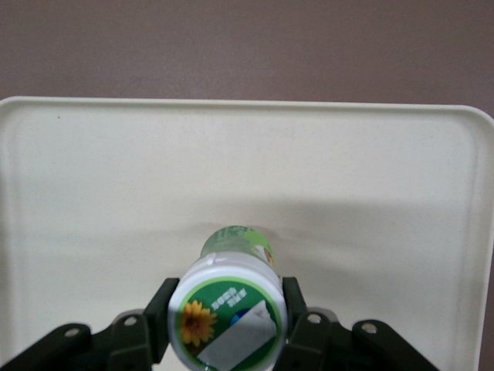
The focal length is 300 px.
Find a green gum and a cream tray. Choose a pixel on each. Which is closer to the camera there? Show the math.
Green gum: pixel (229, 309), depth: about 12.4 cm
Cream tray: pixel (347, 178), depth: about 22.6 cm
Compare the depths: 12.4 < 22.6
Closer to the camera: green gum
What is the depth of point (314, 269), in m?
0.234
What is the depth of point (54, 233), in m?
0.239
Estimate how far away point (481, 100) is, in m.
0.219
